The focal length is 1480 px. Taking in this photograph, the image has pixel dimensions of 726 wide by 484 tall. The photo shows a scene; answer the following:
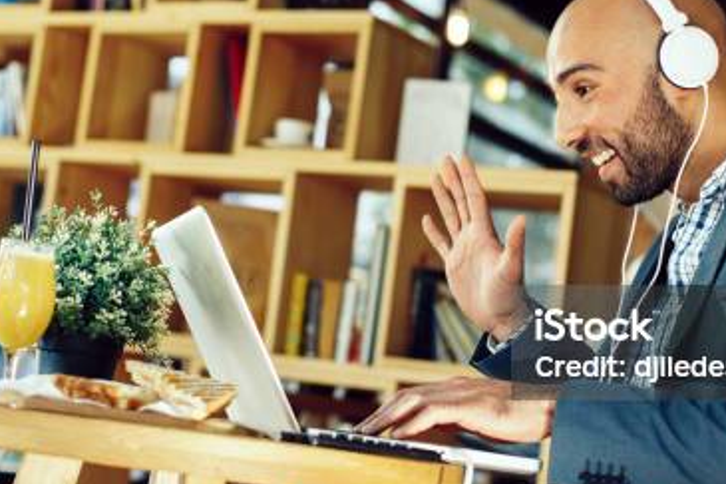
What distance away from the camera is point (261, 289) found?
13.1 feet

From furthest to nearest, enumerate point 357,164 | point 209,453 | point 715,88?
point 357,164
point 715,88
point 209,453

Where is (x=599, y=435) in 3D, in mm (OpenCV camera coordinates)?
(210, 171, 1313)

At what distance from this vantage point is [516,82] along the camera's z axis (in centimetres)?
806

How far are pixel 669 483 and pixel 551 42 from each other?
569mm

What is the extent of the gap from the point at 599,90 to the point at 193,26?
261 centimetres

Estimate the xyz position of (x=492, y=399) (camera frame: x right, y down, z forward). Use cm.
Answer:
(12, 14, 136)

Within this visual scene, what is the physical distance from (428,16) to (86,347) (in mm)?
5679

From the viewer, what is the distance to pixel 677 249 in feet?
5.44

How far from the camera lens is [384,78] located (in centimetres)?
390

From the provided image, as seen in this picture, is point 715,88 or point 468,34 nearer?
point 715,88

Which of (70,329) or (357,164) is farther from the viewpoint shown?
(357,164)

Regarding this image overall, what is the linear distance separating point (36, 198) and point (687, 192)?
9.34 ft

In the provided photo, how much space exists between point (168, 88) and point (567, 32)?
2.97 metres

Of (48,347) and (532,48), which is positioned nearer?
(48,347)

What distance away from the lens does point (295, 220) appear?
12.7 feet

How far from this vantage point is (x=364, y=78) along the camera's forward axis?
3805mm

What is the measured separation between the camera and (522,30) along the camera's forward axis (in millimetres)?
8111

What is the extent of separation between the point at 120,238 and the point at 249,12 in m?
2.35

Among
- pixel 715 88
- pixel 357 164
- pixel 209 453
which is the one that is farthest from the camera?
pixel 357 164

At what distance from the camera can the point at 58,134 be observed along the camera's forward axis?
424cm

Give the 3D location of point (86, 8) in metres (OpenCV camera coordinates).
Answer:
(-0.79, -0.67, 4.27)

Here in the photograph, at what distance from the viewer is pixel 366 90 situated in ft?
12.5
